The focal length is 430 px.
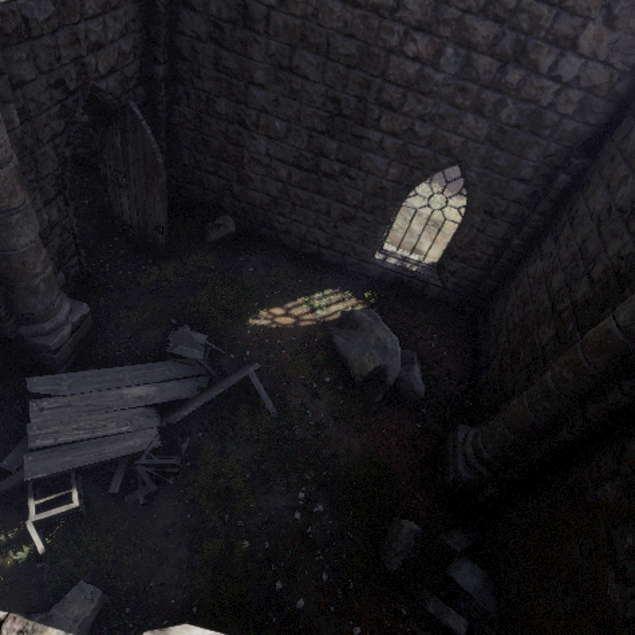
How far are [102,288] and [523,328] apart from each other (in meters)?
8.68

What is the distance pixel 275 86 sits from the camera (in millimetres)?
8303

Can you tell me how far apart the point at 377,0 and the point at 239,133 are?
3820 mm

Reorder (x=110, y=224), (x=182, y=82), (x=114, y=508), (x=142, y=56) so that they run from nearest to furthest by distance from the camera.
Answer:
(x=114, y=508) < (x=142, y=56) < (x=182, y=82) < (x=110, y=224)

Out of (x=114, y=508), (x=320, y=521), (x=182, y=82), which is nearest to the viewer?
(x=114, y=508)

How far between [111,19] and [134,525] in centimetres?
800

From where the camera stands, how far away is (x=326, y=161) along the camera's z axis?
30.2ft

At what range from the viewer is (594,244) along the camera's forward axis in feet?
22.8

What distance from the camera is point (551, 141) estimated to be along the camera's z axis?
785 centimetres

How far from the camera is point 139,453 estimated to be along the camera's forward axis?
7.13 m

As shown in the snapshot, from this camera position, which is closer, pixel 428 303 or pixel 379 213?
pixel 379 213

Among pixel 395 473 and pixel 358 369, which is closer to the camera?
pixel 395 473

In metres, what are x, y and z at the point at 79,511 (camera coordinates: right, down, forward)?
(-3.35, 2.72, 6.44)

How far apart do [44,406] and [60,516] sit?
155 centimetres

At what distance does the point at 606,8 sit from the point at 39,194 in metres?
9.19

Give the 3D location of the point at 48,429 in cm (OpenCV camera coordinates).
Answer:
(-386, 159, 650)

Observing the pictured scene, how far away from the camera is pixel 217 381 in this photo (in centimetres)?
841

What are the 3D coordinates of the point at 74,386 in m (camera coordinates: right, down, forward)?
(-3.76, 1.05, 6.94)

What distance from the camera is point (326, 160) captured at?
917cm

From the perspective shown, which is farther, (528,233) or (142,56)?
(528,233)

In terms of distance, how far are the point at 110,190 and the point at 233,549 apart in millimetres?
7546

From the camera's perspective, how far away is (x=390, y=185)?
921 centimetres

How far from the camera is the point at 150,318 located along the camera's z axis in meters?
8.97
